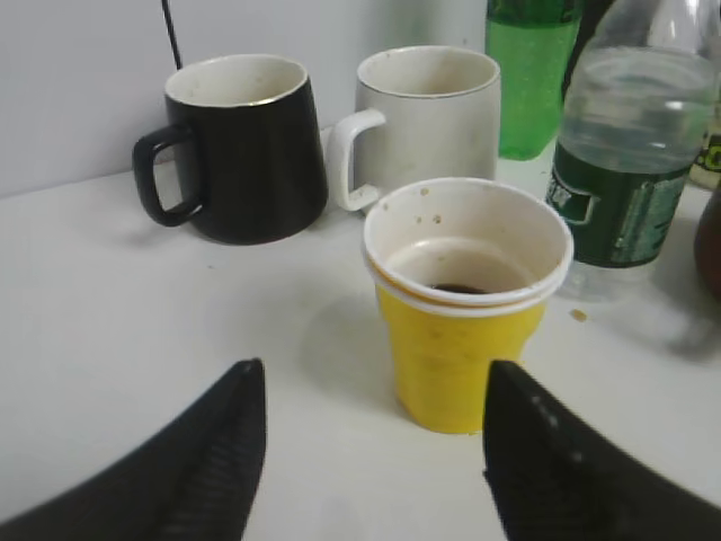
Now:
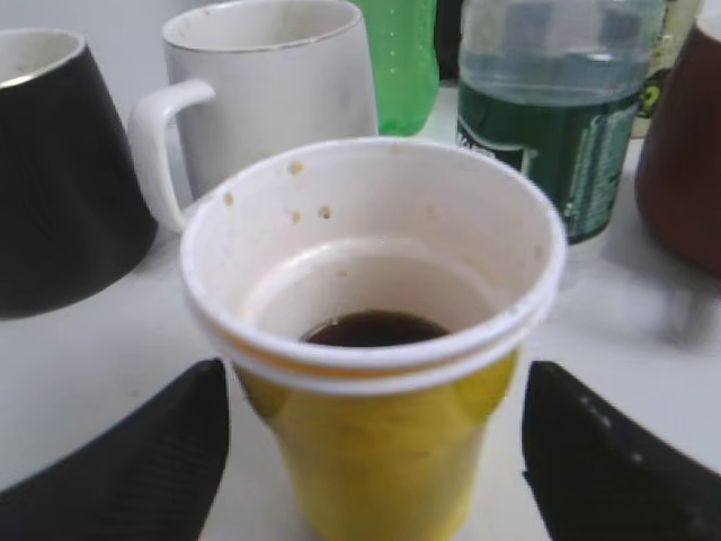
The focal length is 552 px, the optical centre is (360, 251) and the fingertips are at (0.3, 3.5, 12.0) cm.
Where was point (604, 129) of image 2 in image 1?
[652, 191]
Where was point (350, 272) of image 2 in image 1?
[447, 258]
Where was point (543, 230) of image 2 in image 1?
[563, 250]
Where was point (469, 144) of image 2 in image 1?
[555, 184]
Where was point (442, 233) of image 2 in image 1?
[507, 243]
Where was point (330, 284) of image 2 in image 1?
[433, 264]
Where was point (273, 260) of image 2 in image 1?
[403, 243]
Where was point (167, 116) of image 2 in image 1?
[353, 134]
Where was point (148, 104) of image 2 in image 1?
[343, 125]
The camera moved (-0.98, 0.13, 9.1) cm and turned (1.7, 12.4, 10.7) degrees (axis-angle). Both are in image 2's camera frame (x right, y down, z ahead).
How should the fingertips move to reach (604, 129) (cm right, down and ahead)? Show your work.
Same point in image 1: (652, 191)
Lens distortion: small
With the camera's turn undone = (652, 191) rotated by (-1.7, -12.4, -10.7) degrees = (500, 174)
Disparity in x = 500 - 604 = -104 px
Pixels from centre = 500 - 360 = 140 px
Depth = (focal length · move right - pixels from centre · move ahead) / disparity = (552 · (-0.98) - 140 · 9.1) / (-104) = (-540.96 - 1274) / (-104) = -1814.96 / (-104) = 17.5 cm
Right of the camera = (x - centre x) · depth / focal length = (604 - 360) · 17.5 / 552 = 7.7 cm
Down from the camera = (y - centre y) · depth / focal length = (129 - 251) · 17.5 / 552 = -3.9 cm
Offset = (right, down, depth) - fingertips = (7.7, -3.9, 17.5) - (0.3, 3.5, 12.0) = (7.4, -7.4, 5.5) cm
If I closed now, would that point be between the fingertips? no
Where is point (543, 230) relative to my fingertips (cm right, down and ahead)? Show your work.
Same point in image 1: (563, 250)
Lens distortion: small
With the camera's turn undone = (563, 250) rotated by (-1.7, -12.4, -10.7) degrees = (434, 241)
Disparity in x = 434 - 543 = -109 px
Pixels from centre = 434 - 360 = 74 px
Depth = (focal length · move right - pixels from centre · move ahead) / disparity = (552 · (-0.98) - 74 · 9.1) / (-109) = (-540.96 - 673.4) / (-109) = -1214.36 / (-109) = 11.1 cm
Right of the camera = (x - centre x) · depth / focal length = (543 - 360) · 11.1 / 552 = 3.7 cm
Down from the camera = (y - centre y) · depth / focal length = (230 - 251) · 11.1 / 552 = -0.4 cm
Offset = (right, down, depth) - fingertips = (3.7, -0.4, 11.1) - (0.3, 3.5, 12.0) = (3.4, -3.9, -0.9) cm
If I closed now, would that point be between the fingertips? no
